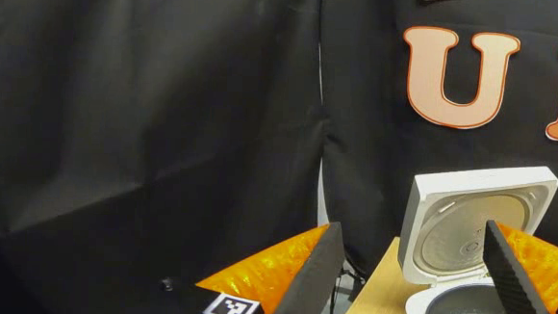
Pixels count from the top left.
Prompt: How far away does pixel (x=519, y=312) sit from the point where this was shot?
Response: Approx. 73 mm.

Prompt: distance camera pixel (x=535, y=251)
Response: Approx. 91 mm.

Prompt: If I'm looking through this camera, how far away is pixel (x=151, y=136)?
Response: Approx. 568 mm.

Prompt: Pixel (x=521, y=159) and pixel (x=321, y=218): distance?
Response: Approx. 741 mm.

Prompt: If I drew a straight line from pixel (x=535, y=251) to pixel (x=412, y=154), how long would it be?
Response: Approx. 837 mm.

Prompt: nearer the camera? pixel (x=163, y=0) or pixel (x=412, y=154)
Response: Pixel (x=163, y=0).

